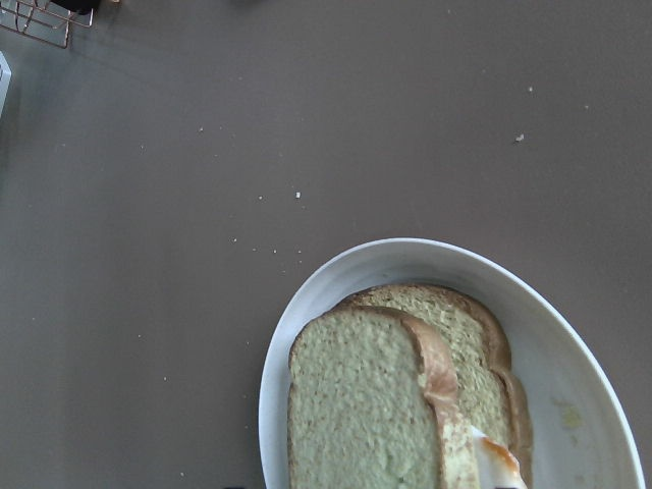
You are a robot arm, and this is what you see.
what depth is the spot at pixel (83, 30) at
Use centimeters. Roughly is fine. 64 cm
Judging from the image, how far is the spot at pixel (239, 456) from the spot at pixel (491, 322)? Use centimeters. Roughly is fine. 23 cm
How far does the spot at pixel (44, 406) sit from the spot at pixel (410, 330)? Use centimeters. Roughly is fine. 63 cm
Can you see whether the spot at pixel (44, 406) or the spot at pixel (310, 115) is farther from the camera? The spot at pixel (44, 406)
